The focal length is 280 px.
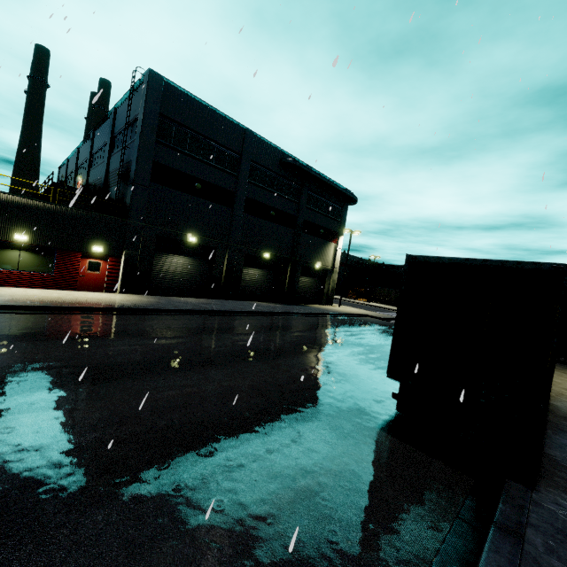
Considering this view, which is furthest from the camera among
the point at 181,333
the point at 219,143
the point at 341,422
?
the point at 219,143

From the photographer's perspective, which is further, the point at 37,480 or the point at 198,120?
the point at 198,120

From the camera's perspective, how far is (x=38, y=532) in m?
3.06

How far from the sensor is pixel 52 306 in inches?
488

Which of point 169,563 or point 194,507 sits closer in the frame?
point 169,563

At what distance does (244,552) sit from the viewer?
3186mm

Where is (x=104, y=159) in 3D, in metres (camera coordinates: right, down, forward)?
(-16.81, -11.66, 26.56)

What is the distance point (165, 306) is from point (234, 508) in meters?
14.5

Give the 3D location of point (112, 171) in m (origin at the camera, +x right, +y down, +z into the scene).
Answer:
(-14.10, -9.27, 23.44)

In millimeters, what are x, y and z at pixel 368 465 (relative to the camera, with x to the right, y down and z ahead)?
(1522, 3276, 5102)

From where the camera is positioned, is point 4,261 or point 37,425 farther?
point 4,261

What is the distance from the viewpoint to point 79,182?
1314 inches

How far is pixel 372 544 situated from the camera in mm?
3535

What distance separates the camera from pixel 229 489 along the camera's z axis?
13.3ft

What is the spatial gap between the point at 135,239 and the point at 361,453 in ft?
62.5

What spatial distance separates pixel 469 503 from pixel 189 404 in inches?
212

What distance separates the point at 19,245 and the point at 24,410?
1489 centimetres

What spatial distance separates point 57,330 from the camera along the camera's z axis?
32.8ft

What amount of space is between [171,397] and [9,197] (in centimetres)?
1621

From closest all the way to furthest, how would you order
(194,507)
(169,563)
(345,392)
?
(169,563)
(194,507)
(345,392)

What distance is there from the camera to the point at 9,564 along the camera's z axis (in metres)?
2.71

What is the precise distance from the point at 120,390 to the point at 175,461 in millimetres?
2856

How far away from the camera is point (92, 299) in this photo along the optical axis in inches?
615
